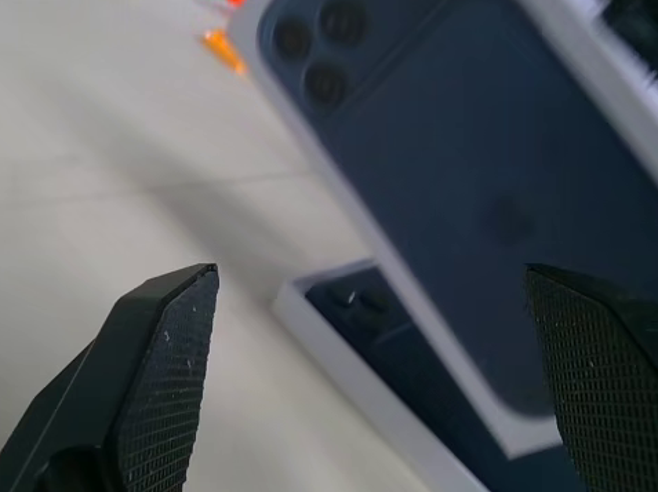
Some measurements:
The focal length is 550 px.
Can you tell how far the spot at pixel (570, 0) is from the camera in centimetres? Leave out the unit. -> 12.8
Is the spot at pixel (424, 255) nearer the camera than the spot at pixel (202, 206) is? -> yes
What is the depth value of the spot at pixel (610, 364) in centimetres? Leave out the unit. -> 7.4
Say the depth of the spot at pixel (582, 421). I need it in centimetres. Leave out the unit. -> 8.2
Depth to the spot at pixel (235, 243), please. I need it in centimetres. Leave out the unit. -> 28.4
